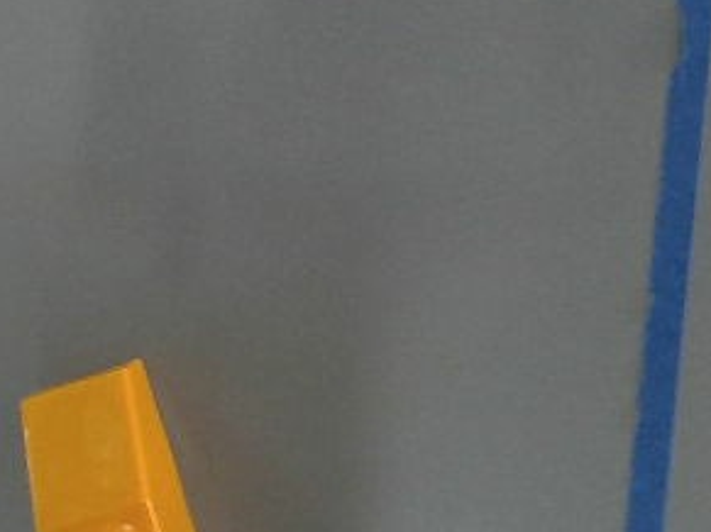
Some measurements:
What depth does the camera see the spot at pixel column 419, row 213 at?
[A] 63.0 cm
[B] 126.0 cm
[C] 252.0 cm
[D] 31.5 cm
D
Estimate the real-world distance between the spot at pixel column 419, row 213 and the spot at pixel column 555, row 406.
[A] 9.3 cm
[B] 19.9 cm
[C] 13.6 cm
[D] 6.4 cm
D
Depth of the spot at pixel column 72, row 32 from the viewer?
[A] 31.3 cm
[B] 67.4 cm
A
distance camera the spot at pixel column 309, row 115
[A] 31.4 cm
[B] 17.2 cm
A
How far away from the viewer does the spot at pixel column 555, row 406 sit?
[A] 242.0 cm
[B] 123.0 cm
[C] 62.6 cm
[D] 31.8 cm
D
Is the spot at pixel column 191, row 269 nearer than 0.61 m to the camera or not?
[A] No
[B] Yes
B
